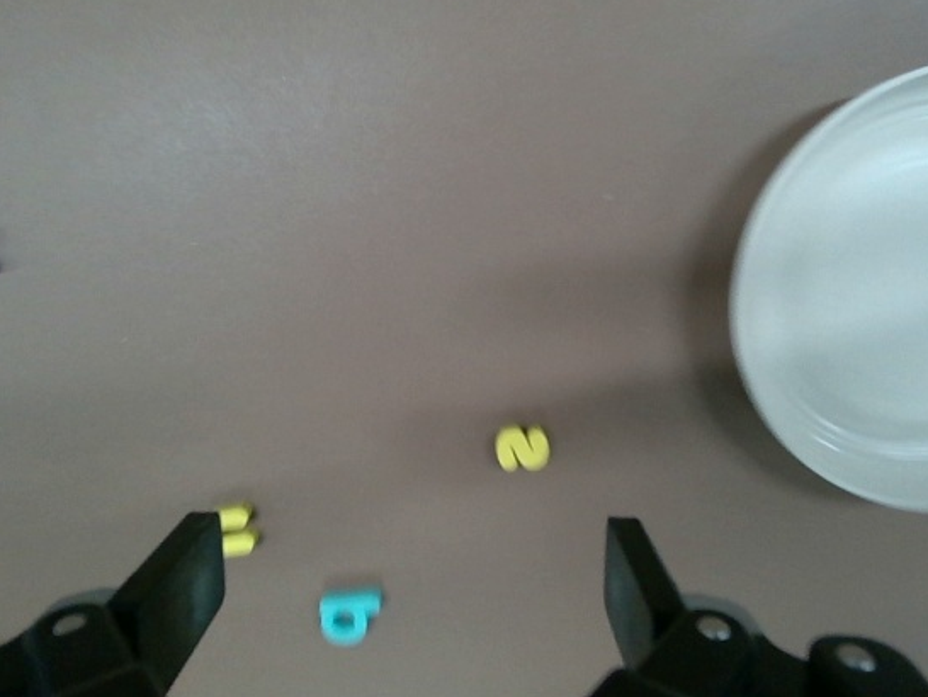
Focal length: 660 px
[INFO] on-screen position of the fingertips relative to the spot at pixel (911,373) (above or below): below
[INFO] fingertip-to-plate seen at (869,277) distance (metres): 0.251
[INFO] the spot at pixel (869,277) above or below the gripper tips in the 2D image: above
